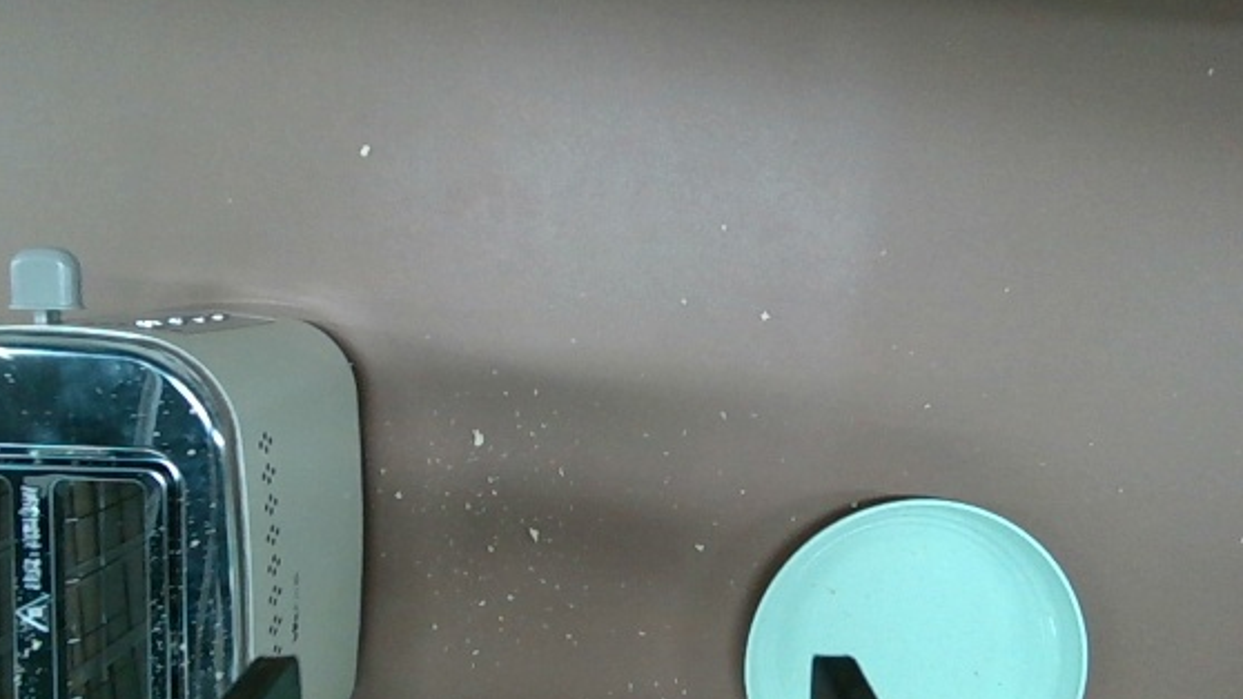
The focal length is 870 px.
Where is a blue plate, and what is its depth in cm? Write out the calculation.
Pixel: (950, 604)
Opposite edges: (746, 652), (1087, 641)
Size in pixels = √((1087 - 746)² + (652 - 641)²) = 341 px
True size ≈ 19.9 cm
Depth = focal length · true size / size in pixels = 870 · 19.9 / 341 = 50.8 cm
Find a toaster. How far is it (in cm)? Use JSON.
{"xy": [163, 417], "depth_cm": 31.9}
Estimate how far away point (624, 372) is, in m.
0.504
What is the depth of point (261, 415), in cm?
35.7
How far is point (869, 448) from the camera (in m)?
0.509
